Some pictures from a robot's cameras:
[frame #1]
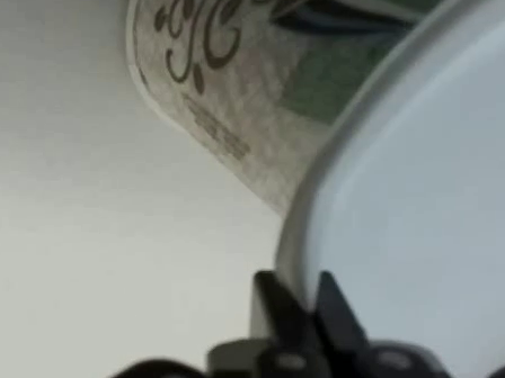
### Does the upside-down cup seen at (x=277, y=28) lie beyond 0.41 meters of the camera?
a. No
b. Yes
a

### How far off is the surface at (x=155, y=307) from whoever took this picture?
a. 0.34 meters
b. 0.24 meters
a

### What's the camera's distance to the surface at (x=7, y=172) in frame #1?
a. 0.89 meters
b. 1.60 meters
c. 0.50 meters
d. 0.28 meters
d

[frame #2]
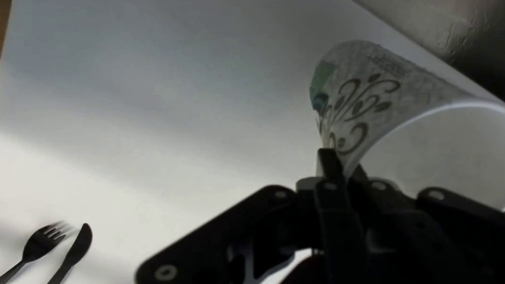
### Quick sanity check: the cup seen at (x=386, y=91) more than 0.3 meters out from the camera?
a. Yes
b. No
b

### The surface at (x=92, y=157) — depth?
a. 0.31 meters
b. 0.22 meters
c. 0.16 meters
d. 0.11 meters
a

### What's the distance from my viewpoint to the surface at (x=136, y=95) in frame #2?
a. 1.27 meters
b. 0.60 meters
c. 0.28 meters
c

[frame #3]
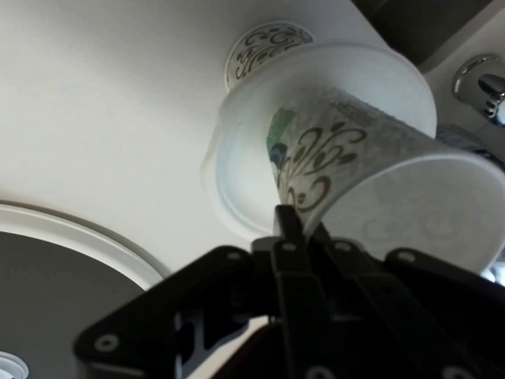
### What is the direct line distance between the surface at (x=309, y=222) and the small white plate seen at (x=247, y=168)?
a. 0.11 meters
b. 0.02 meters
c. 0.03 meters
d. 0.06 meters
a

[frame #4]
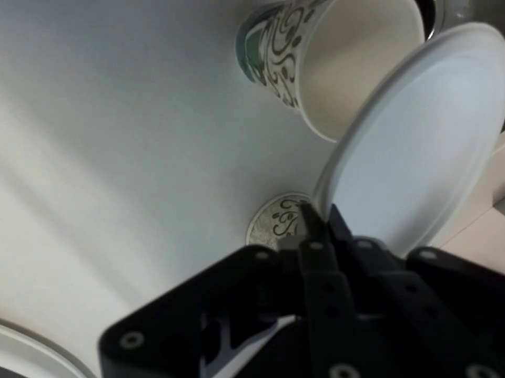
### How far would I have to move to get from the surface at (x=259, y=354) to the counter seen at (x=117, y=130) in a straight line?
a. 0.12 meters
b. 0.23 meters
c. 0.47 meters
b

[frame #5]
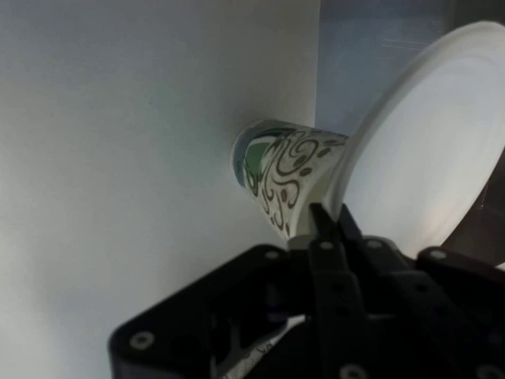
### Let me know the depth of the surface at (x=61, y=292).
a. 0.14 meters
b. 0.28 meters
b

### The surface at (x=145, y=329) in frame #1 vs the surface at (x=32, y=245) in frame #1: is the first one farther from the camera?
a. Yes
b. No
a

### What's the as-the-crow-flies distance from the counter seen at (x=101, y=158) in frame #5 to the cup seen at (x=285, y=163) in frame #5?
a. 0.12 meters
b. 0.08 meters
a

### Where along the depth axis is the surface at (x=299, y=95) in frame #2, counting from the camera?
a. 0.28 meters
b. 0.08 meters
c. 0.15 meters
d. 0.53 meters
a

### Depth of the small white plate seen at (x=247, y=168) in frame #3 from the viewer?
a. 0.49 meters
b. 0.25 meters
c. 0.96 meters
b

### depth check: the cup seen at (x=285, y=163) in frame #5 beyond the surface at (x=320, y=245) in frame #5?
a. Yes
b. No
a

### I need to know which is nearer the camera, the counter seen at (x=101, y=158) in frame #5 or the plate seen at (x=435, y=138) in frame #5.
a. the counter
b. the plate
b

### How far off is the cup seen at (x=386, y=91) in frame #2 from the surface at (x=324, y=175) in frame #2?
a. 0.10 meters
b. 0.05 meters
b

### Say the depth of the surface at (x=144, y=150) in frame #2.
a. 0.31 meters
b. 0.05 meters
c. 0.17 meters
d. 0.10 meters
a

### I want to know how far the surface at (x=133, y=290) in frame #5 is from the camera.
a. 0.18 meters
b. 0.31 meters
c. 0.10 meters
b

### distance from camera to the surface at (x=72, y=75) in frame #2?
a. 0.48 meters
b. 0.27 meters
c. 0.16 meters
b

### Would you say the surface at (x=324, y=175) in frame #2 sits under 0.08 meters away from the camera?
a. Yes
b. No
b

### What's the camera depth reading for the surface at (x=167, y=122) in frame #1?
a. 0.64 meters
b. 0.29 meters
b

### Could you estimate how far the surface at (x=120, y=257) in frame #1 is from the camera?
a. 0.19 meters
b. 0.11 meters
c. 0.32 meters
c

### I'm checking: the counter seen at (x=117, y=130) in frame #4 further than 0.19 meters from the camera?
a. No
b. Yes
b

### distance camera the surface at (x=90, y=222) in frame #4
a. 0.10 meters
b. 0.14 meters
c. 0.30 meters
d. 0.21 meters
c

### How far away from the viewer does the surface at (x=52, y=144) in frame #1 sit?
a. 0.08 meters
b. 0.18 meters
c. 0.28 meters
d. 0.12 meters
c

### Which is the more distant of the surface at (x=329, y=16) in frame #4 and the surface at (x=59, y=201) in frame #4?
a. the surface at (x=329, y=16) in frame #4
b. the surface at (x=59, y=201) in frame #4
b

